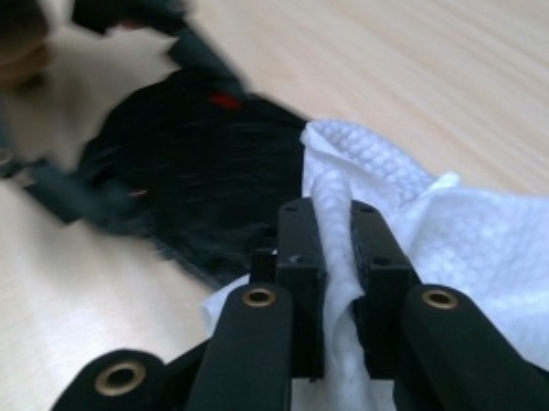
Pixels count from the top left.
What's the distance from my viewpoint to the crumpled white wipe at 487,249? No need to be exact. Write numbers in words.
five inches
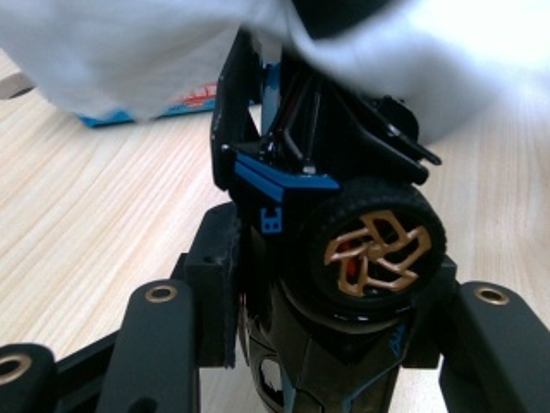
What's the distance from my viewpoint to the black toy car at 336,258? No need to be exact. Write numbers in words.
three inches
